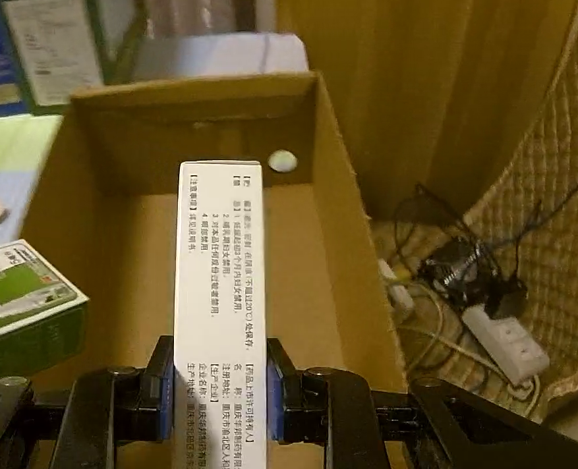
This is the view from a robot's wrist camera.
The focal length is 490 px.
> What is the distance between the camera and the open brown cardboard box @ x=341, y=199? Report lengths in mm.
382 mm.
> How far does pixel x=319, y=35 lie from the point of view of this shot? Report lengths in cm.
69.9 cm.
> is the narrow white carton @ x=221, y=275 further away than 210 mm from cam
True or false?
False.
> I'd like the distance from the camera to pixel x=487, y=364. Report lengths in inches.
29.0 in.
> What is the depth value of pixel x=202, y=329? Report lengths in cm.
12.4 cm.
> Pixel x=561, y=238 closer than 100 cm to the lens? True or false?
True.
